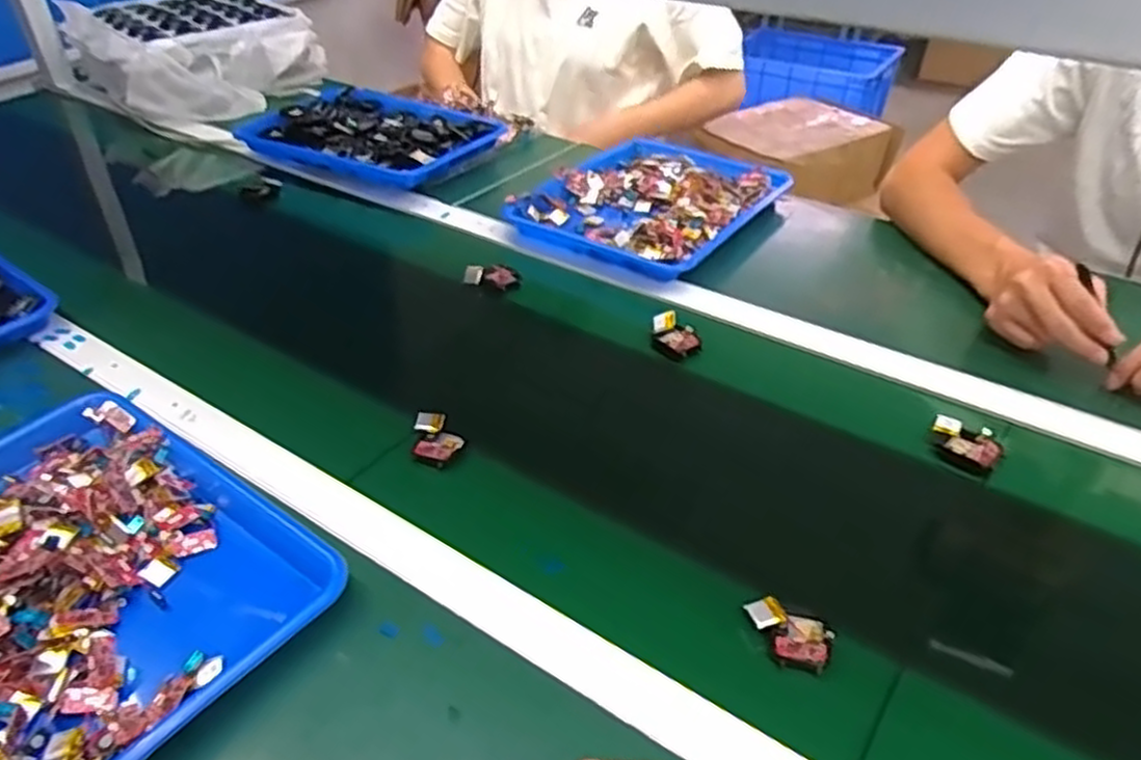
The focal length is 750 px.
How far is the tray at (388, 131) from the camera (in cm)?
108.3
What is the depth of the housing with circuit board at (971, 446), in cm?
61.9
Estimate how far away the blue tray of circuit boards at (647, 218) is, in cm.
92.6
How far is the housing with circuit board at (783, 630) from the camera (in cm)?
48.9
